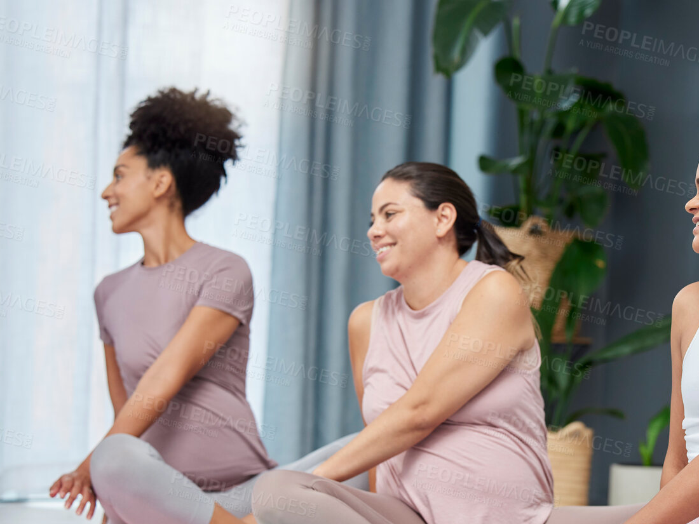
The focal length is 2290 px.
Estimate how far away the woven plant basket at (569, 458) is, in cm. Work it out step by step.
Edges: (574, 421), (574, 505)
Actual size ≈ 26.4 cm
Size in the image = 505 - 421 = 84 px
Distance = focal length × actual size / size in the image = 2290 × 26.4 / 84 = 719.7 cm
